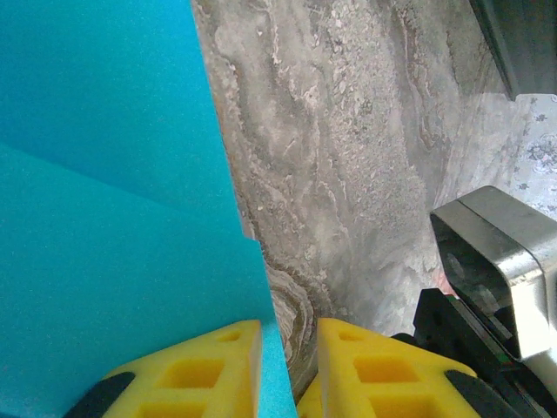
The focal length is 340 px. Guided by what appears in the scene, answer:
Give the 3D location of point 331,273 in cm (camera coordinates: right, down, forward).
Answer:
(1.9, 2.6, 13.8)

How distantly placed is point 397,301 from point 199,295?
17.2 cm

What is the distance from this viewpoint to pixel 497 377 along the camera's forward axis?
0.12m

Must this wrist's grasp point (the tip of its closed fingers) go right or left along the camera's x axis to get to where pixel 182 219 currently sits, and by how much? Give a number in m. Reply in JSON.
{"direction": "left", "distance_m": 0.021}

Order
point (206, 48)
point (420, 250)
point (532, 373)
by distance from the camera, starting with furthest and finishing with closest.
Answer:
1. point (420, 250)
2. point (532, 373)
3. point (206, 48)

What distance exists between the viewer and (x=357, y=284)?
0.16m

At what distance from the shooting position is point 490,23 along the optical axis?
0.717 feet

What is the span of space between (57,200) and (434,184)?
0.22 meters

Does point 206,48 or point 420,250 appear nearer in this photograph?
point 206,48

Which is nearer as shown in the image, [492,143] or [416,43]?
[416,43]

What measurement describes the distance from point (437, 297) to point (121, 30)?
0.518 feet

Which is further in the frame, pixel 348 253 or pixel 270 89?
pixel 348 253

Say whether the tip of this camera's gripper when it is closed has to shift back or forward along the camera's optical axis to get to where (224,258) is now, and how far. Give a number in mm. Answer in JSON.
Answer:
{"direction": "back", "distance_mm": 18}

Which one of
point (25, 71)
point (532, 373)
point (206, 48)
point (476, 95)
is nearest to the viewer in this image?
point (25, 71)

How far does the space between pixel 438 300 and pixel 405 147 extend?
7.4 centimetres

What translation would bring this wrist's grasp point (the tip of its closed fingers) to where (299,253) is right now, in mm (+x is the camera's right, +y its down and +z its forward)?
(4, -20, 24)

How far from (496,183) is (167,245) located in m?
0.46

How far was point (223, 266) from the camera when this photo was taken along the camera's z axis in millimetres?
75

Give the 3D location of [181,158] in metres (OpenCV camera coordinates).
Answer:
(-0.018, -0.009, 0.061)

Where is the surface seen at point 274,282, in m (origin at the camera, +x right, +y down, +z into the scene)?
(-0.003, 0.023, 0.109)

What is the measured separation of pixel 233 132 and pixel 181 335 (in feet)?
0.16

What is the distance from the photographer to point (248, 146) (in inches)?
3.45

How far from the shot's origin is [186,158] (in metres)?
0.06

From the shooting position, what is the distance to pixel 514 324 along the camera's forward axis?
101mm

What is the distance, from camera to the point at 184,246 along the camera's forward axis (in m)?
0.07

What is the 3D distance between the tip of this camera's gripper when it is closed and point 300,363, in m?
0.05

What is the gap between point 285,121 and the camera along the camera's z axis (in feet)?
0.32
